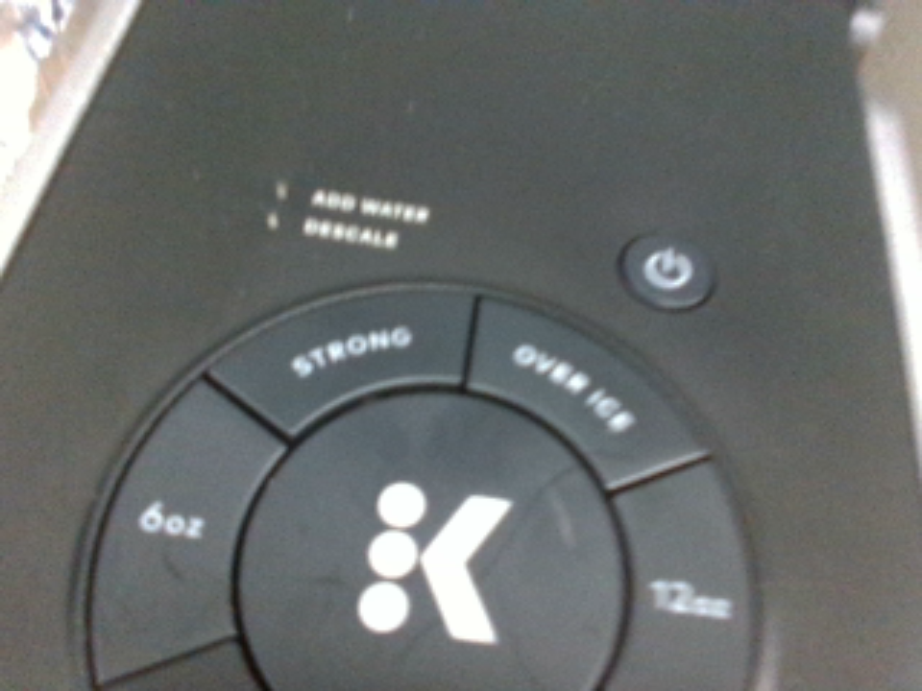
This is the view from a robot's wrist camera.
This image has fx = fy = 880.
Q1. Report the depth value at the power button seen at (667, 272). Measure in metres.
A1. Looks like 0.11 metres.

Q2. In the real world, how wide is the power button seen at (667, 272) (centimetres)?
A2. I'd say 1 centimetre.

